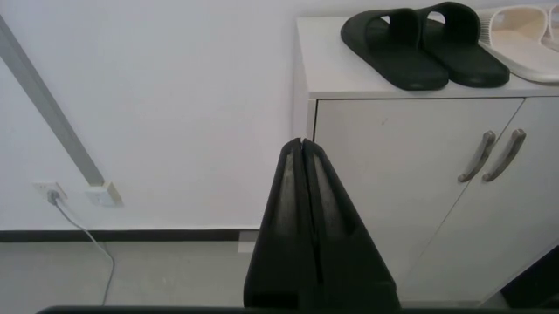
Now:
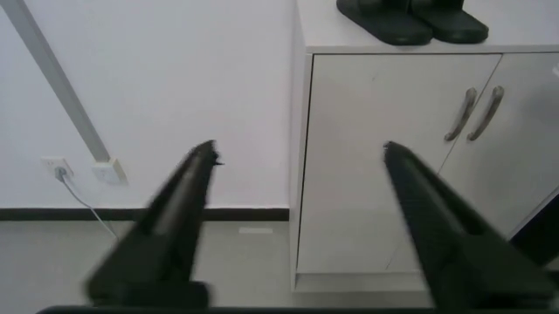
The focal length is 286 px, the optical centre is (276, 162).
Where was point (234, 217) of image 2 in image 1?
[233, 238]
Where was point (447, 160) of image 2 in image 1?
[460, 199]
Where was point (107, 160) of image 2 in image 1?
[102, 183]
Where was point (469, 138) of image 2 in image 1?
[485, 179]
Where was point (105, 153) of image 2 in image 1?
[99, 178]
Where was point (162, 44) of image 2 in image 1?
[156, 70]
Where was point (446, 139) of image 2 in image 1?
[460, 181]
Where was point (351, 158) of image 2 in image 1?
[357, 199]
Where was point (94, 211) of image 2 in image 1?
[89, 233]
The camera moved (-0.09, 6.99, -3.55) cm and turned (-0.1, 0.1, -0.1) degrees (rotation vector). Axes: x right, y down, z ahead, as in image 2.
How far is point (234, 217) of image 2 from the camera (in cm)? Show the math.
Same point in image 1: (233, 238)
Lens distortion: small
With the camera's turn undone = (233, 238) rotated by (0.1, -0.1, 0.1) degrees = (232, 237)
Parallax in y = 237 - 217 = 20 px
Pixels from centre = 237 - 162 = 75 px
Depth = (focal length * move down - pixels from centre * move ahead) / parallax = (286 * 6.99 - 75 * (-3.55)) / 20 = (1999.14 - (-266.25)) / 20 = 2265.39 / 20 = 113.3 cm
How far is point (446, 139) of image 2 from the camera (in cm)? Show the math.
Same point in image 1: (460, 181)
Lens distortion: small
With the camera's turn undone = (460, 181) rotated by (0.1, -0.1, 0.1) degrees = (459, 181)
Parallax in y = 181 - 139 = 42 px
Pixels from centre = 181 - 162 = 19 px
Depth = (focal length * move down - pixels from centre * move ahead) / parallax = (286 * 6.99 - 19 * (-3.55)) / 42 = (1999.14 - (-67.45)) / 42 = 2066.59 / 42 = 49.2 cm
